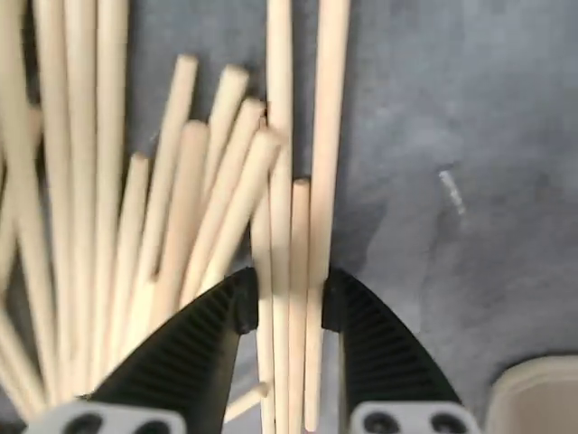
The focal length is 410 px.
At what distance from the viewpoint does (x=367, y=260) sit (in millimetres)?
115

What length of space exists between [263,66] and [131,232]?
0.193ft

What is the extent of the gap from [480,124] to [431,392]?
5.8 centimetres

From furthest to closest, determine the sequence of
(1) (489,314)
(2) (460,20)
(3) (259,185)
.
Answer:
(1) (489,314) > (3) (259,185) > (2) (460,20)

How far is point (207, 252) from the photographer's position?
11.6 centimetres

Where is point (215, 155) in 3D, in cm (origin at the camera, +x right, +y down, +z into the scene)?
(-2.0, -1.5, 9.9)

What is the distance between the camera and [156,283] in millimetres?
122

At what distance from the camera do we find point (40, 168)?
0.357 feet

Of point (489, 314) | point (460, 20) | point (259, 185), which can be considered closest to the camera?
point (460, 20)

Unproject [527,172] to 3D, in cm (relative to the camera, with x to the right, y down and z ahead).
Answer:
(5.4, -1.1, 9.6)

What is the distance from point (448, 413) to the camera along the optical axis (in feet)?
0.247

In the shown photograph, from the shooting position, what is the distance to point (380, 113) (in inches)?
3.56

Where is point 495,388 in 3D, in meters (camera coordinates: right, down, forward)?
(0.070, 0.060, 0.144)

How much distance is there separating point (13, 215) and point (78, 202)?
0.022 meters

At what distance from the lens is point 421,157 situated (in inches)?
3.77

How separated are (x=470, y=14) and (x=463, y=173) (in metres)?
0.035

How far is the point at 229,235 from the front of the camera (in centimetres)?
11.1

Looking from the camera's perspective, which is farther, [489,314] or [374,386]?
[489,314]

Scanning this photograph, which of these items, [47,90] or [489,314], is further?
[489,314]

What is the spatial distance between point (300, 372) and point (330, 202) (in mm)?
74

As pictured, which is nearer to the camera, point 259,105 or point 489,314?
point 259,105

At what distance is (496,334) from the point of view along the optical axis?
128 millimetres

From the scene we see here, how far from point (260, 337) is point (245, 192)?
58 mm
